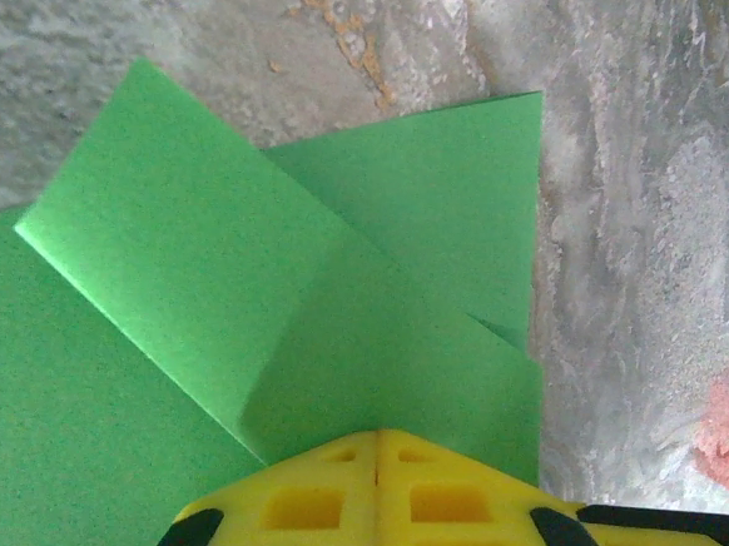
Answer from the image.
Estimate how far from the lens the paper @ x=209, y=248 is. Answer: Estimated at 0.060 metres.
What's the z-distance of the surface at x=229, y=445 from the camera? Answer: Approximately 0.073 metres.
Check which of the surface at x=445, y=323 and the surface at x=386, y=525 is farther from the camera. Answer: My answer is the surface at x=445, y=323.
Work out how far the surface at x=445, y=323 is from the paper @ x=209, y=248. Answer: Around 0.046 metres, point to point.
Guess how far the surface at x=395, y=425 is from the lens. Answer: Looks like 0.090 metres.
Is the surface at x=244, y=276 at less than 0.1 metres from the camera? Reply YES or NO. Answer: YES
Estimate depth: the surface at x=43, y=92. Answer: I'd say 0.048 metres.
